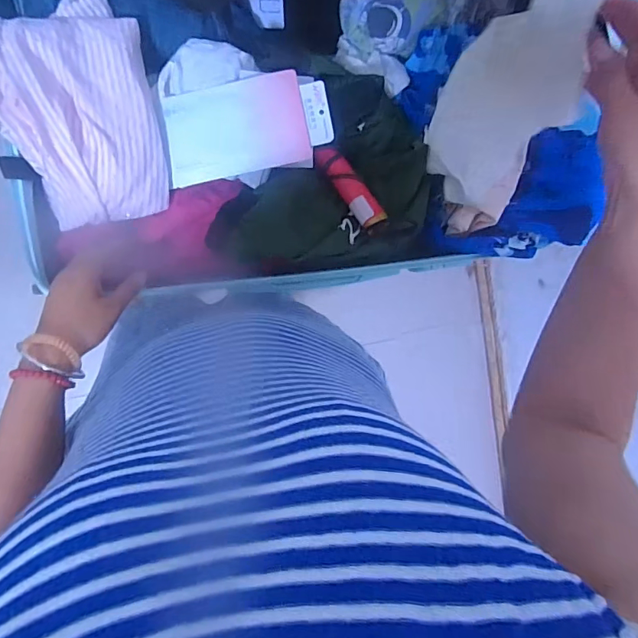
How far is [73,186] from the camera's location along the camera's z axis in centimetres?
44.7

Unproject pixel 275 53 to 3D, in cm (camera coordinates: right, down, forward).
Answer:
(-5.2, -30.9, 49.7)

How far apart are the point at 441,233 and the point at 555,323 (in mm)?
214

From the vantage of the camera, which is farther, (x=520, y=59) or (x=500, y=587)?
(x=520, y=59)

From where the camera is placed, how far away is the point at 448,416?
1604 millimetres

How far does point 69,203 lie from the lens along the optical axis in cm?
46.1

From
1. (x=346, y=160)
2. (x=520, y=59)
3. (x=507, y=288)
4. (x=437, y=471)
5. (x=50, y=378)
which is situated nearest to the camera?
(x=437, y=471)

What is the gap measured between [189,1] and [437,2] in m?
0.310

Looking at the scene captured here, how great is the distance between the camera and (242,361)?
0.544m

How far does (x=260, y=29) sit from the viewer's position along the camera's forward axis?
58.5 cm

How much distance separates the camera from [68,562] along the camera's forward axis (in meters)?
0.189

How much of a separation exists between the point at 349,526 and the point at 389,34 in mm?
569

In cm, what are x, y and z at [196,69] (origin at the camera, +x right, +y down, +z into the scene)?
(-14.0, -28.5, 48.7)

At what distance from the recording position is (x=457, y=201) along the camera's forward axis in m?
0.539

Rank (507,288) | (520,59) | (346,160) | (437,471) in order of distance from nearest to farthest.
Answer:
(437,471) → (520,59) → (346,160) → (507,288)

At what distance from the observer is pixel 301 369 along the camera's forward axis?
55.3 centimetres

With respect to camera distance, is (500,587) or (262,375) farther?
(262,375)

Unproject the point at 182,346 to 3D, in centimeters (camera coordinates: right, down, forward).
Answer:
(-15.8, 2.9, 52.4)

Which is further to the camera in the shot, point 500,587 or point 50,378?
point 50,378

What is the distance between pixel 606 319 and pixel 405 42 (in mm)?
416

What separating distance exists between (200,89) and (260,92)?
0.227ft

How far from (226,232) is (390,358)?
122.7 cm

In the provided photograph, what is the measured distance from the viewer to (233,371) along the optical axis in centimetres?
54.0
